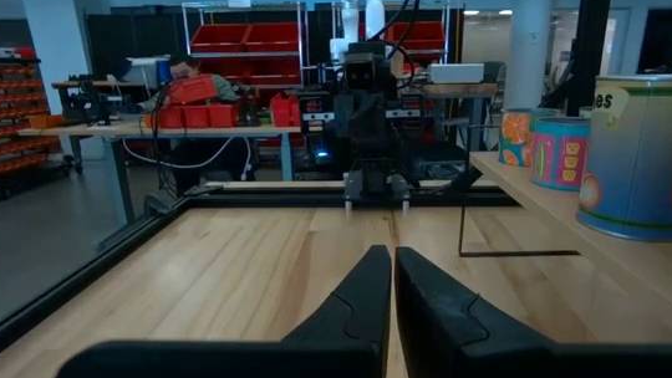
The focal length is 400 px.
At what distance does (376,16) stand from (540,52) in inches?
160.95

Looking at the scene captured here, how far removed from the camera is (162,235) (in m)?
0.665

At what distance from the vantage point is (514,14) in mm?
5042

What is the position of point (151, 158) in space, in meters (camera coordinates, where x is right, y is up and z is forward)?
(-1.207, 0.198, 2.724)

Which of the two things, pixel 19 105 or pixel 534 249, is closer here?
pixel 534 249

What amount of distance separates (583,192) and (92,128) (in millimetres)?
2688

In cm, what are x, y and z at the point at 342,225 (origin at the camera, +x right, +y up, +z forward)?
(1.3, -6.2, 67.6)

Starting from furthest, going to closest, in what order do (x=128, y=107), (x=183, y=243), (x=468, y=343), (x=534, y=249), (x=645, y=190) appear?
(x=128, y=107) > (x=183, y=243) > (x=534, y=249) > (x=645, y=190) > (x=468, y=343)

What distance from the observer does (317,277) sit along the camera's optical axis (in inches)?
20.12

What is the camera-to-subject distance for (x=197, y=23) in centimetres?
435.2

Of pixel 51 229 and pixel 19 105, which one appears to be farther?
pixel 19 105

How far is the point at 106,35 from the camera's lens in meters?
4.520

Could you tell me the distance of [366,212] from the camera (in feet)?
2.402

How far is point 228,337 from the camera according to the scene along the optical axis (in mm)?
402

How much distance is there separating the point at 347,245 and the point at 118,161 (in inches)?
105.07

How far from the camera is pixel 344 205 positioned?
774 millimetres

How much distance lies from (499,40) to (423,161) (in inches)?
136.89

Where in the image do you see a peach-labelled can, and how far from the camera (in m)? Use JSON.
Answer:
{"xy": [646, 146], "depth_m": 0.222}
